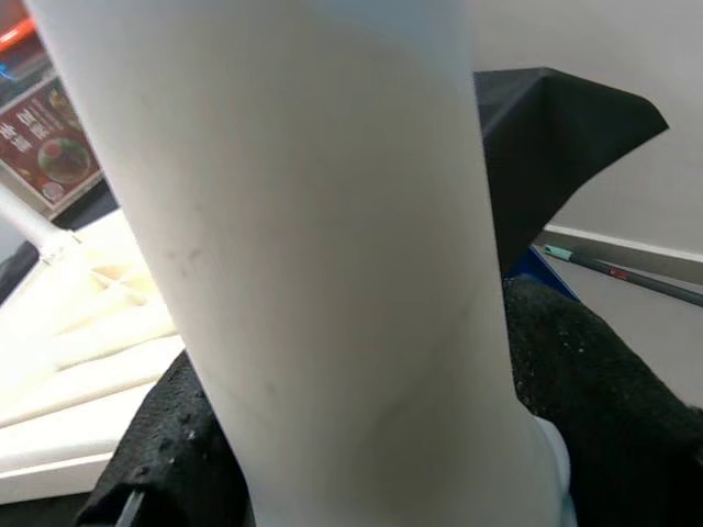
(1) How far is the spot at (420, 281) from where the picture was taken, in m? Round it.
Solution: The spot at (420, 281) sits about 0.06 m away.
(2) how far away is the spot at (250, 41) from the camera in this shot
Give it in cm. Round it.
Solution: I'd estimate 5 cm.
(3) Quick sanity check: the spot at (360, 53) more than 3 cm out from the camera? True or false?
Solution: true
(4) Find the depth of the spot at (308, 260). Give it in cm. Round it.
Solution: 6 cm or so.
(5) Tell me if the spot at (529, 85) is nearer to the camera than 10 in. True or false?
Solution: false
